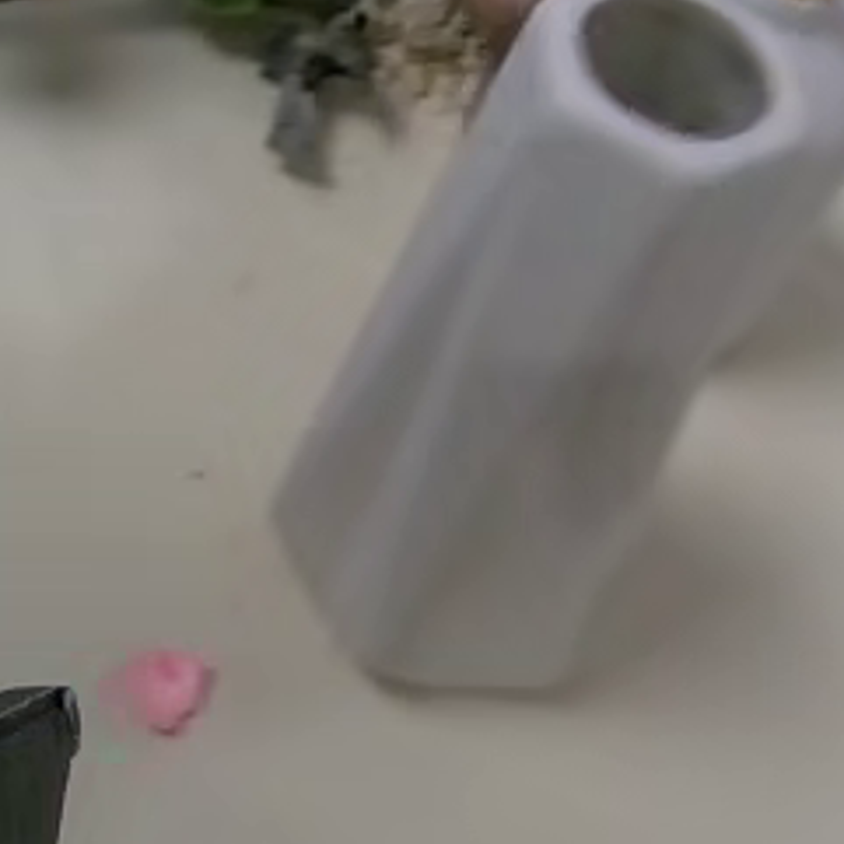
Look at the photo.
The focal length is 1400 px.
**Question:** how wide the tall vase seen at (642,159) is?
**Answer:** approx. 2.1 in

**Question:** Okay, the small pink bloom seen at (162,684) versus the tall vase seen at (642,159): which one's closer to the camera?
**Answer:** the tall vase

**Question:** Can you estimate how far the tall vase seen at (642,159) is from the small pink bloom seen at (162,684)?
**Answer:** approx. 5.9 in

